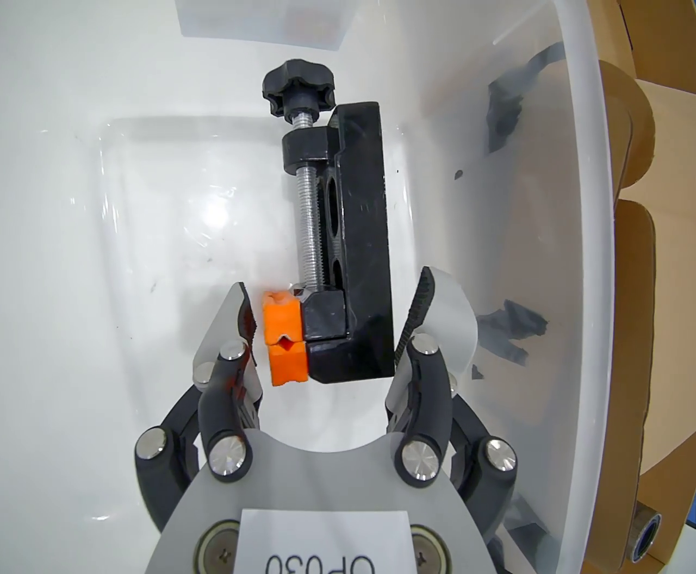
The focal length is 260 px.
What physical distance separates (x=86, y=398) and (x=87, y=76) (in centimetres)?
16.3

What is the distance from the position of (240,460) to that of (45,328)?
0.455ft

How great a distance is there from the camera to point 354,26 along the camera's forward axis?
0.515 feet

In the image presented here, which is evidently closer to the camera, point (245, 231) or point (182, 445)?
point (182, 445)

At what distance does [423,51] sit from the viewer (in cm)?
15.5

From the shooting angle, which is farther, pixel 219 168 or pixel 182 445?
pixel 219 168

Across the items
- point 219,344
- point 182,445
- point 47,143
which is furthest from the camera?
point 47,143

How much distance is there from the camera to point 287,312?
9.8 cm

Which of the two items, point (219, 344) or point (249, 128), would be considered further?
point (249, 128)

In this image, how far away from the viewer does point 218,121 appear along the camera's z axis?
5.41 inches

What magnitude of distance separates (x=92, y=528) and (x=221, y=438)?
0.163 m

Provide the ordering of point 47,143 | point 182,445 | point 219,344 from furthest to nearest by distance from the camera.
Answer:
1. point 47,143
2. point 219,344
3. point 182,445

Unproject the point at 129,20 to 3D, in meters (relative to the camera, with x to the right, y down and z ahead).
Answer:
(-0.108, -0.138, 0.124)

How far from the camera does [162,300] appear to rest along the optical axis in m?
0.136

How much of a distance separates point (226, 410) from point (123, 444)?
117 mm

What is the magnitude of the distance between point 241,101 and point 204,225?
0.234 feet

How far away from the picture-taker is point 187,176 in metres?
0.135

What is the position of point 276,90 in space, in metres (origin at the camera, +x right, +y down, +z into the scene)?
(-0.023, -0.075, 0.101)

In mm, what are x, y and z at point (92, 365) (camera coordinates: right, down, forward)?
(-122, 42, 129)

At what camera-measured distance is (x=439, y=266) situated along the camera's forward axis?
0.167 meters

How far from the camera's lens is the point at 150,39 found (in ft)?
0.417

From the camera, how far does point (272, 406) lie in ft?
0.503

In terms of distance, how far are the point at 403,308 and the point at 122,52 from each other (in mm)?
211
